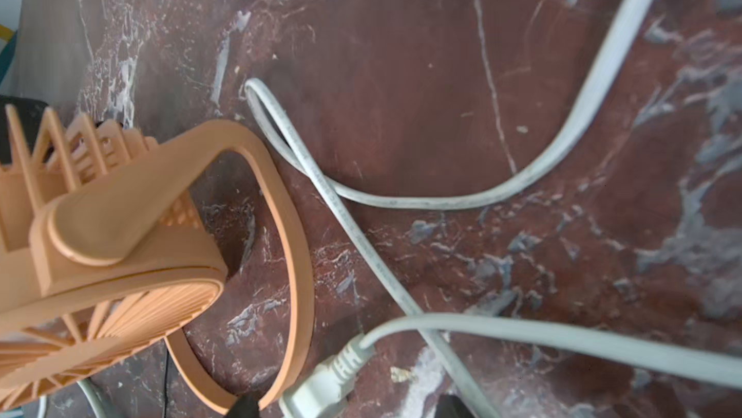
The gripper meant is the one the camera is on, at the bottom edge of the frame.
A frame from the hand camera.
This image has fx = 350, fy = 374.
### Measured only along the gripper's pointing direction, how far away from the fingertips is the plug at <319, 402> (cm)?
2.5 centimeters.

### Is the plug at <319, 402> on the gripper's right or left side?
Left.

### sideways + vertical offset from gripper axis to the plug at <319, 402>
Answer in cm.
1.1 centimeters to the left and 2.9 centimeters down.

